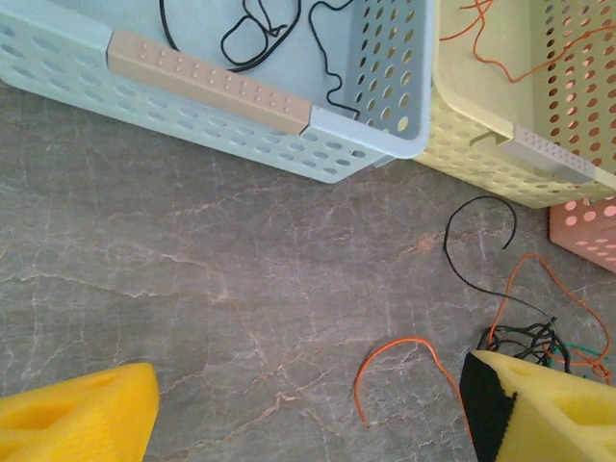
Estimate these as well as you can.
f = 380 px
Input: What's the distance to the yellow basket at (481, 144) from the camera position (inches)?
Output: 9.7 inches
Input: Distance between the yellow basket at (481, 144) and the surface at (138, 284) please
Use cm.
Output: 22.6 centimeters
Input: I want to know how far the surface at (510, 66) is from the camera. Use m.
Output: 0.374 meters
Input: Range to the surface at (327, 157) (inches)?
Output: 8.4 inches
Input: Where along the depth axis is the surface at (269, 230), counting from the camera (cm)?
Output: 23.4 centimeters
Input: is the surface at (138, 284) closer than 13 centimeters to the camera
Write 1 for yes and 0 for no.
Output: 0
